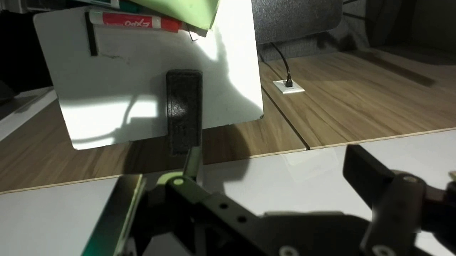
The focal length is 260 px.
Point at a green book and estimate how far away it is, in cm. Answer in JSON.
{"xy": [195, 11], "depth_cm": 35.3}
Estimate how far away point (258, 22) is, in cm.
43.3
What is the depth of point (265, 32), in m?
0.44
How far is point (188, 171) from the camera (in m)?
0.12
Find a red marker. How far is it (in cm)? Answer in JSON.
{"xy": [102, 18], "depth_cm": 34.6}
